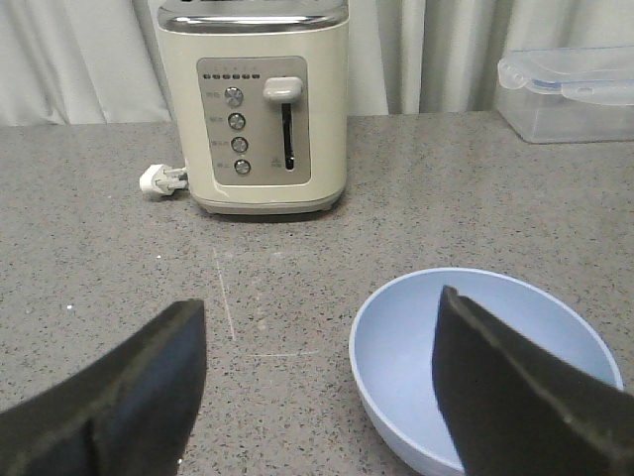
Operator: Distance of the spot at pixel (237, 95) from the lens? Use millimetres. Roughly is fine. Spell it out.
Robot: three hundred seventy-five millimetres
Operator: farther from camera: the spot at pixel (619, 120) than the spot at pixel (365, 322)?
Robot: yes
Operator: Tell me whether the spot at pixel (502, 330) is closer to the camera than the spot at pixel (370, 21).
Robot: yes
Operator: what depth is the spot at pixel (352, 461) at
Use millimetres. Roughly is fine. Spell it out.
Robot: two hundred sixty-five millimetres
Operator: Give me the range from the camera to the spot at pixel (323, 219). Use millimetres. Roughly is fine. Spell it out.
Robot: four hundred fifty-five millimetres
